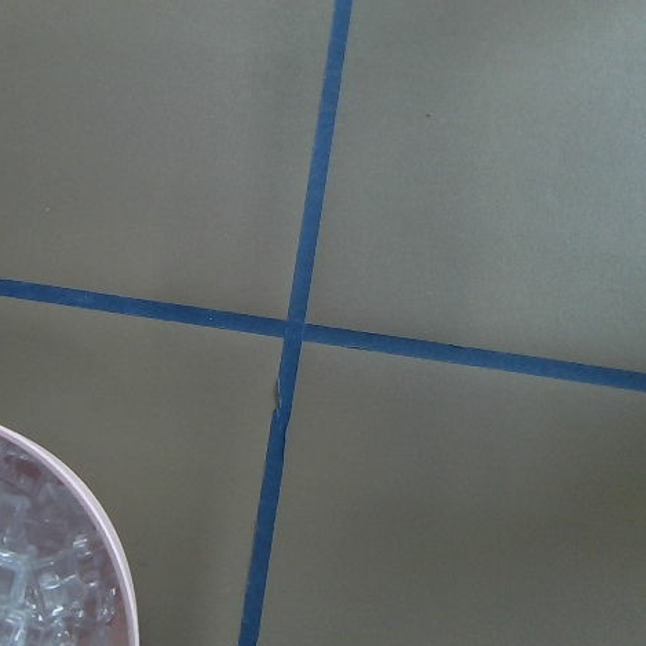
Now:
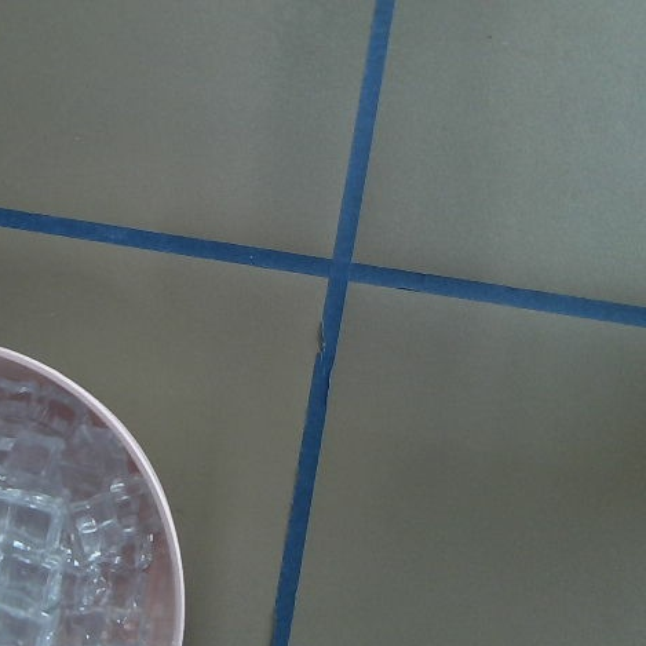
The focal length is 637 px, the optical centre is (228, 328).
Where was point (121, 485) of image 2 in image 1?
[85, 541]
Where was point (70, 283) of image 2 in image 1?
[40, 344]
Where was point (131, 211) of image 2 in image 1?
[98, 276]
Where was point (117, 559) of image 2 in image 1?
[81, 614]
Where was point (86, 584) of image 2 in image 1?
[50, 639]
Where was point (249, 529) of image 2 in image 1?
[211, 581]
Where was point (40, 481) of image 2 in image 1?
[6, 538]
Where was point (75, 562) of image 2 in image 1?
[39, 617]
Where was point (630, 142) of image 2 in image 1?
[559, 210]
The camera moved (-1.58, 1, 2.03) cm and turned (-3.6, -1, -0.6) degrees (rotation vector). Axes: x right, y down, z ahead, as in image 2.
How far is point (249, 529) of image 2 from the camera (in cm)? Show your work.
In image 1: (211, 581)
Lens distortion: small
With the camera's turn undone = (211, 581) rotated by (3.6, 1, 0.6) degrees = (220, 536)
Shift in x = 220 − 249 = -29 px
Pixels from centre = 220 − 228 = -8 px
Depth = (focal length × move right − pixels from centre × move ahead) ÷ shift = (637 × (-1.58) − (-8) × 2.03) ÷ (-29) = (-1006.46 − (-16.24)) ÷ (-29) = -990.22 ÷ (-29) = 34.1 cm
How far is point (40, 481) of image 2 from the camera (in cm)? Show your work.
In image 1: (6, 538)
Lens distortion: small
With the camera's turn undone = (6, 538) rotated by (3.6, 1, 0.6) degrees = (20, 491)
Shift in x = 20 − 40 = -20 px
Pixels from centre = 20 − 228 = -208 px
Depth = (focal length × move right − pixels from centre × move ahead) ÷ shift = (637 × (-1.58) − (-208) × 2.03) ÷ (-20) = (-1006.46 − (-422.24)) ÷ (-20) = -584.22 ÷ (-20) = 29.2 cm
